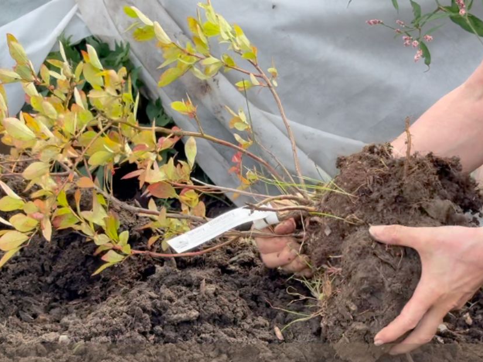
[request] Which object, the white plastic plant tag located at column 218, row 227 or the clump of dirt located at column 368, row 259, has the longer longest side?
[reply] clump of dirt
[request] Could you tell me the width of the white plastic plant tag located at column 218, row 227? Answer in inches. Just the number.
[reply] 0.7
